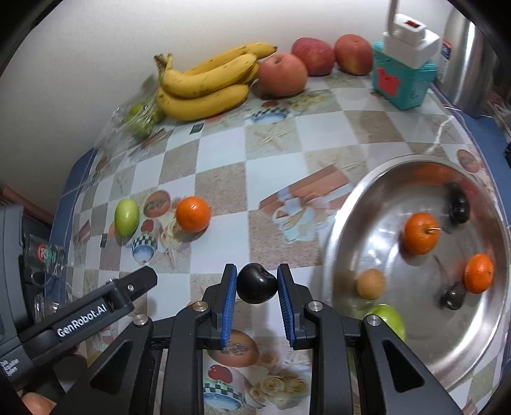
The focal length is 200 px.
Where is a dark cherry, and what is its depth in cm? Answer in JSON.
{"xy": [256, 286], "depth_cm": 11.5}
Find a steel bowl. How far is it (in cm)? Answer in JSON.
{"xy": [364, 235], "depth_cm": 15.4}
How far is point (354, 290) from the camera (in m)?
0.143
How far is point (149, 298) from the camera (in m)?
0.199
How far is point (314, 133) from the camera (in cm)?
20.9
